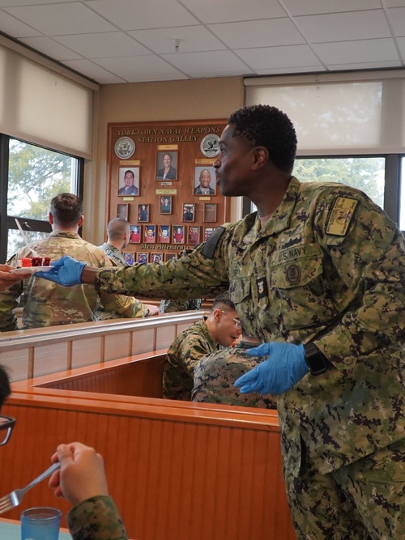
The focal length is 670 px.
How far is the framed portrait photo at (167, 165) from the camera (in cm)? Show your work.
Endpoints: (166, 150), (166, 180)
Physical size ≈ 34.4 cm
Size in pixels = 180 - 150 = 30 px
Distance = focal length · physical size / size in pixels = 670 · 34.4 / 30 = 768.3 cm
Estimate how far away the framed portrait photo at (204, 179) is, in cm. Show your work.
Endpoints: (204, 166), (204, 195)
Physical size ≈ 33.3 cm
Size in pixels = 195 - 166 = 29 px
Distance = focal length · physical size / size in pixels = 670 · 33.3 / 29 = 769.3 cm
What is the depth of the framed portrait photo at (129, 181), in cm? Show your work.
Endpoints: (128, 167), (128, 196)
Physical size ≈ 34.4 cm
Size in pixels = 196 - 167 = 29 px
Distance = focal length · physical size / size in pixels = 670 · 34.4 / 29 = 794.8 cm
